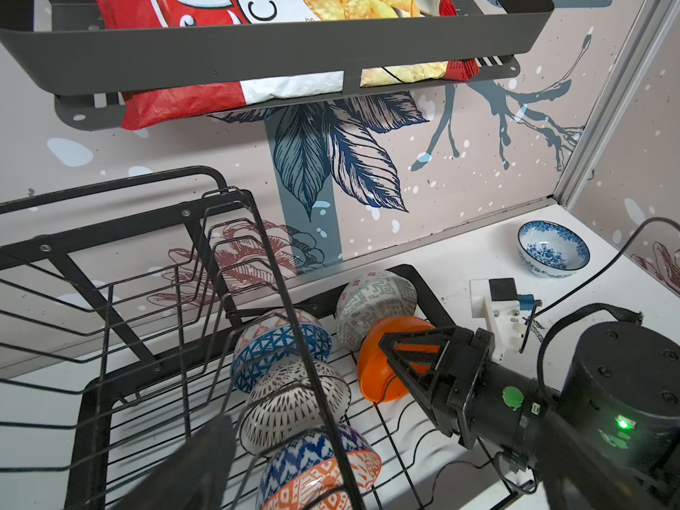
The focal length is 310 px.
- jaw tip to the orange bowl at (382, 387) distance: 30.5 centimetres.
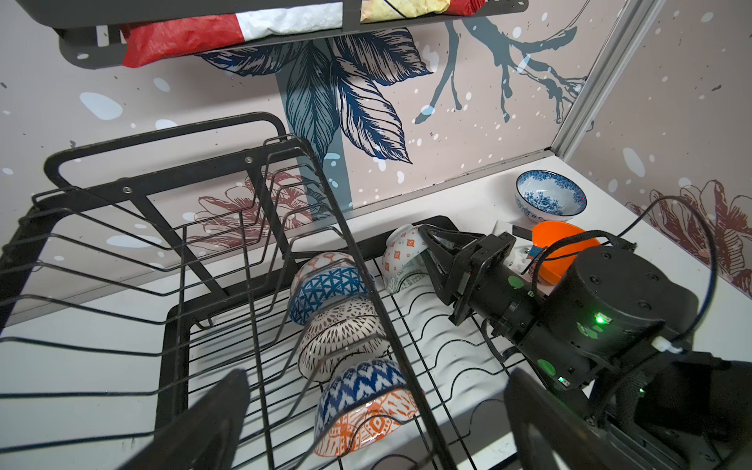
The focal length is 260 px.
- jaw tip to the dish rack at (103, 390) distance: 44.6 centimetres.
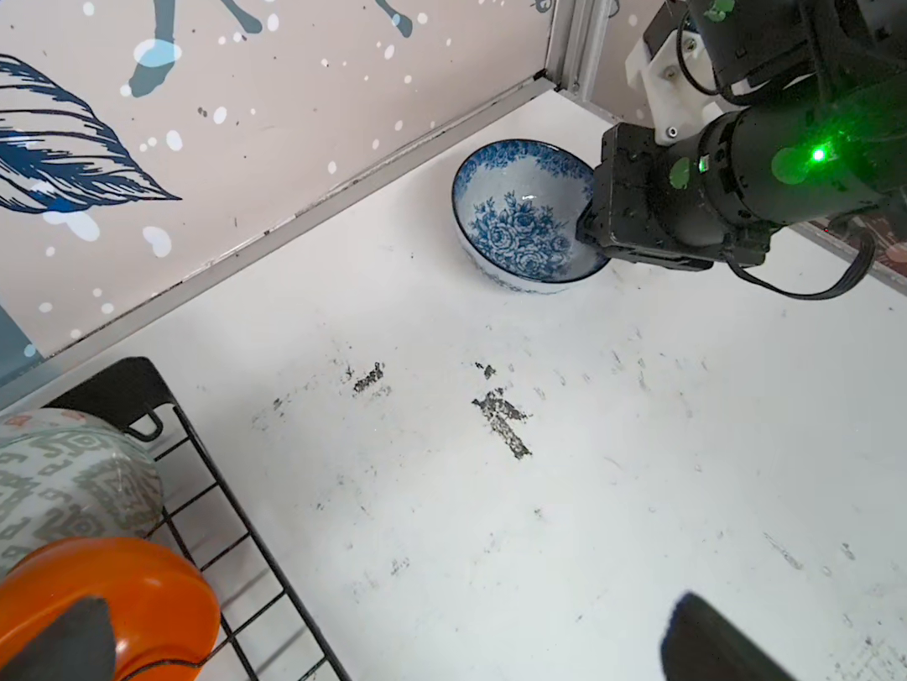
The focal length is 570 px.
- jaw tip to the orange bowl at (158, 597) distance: 19.5 centimetres.
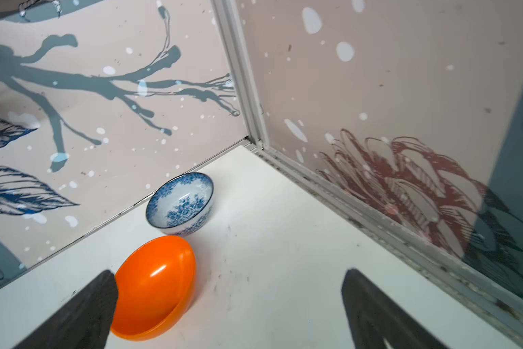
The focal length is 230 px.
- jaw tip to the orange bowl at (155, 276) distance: 25.6 centimetres.
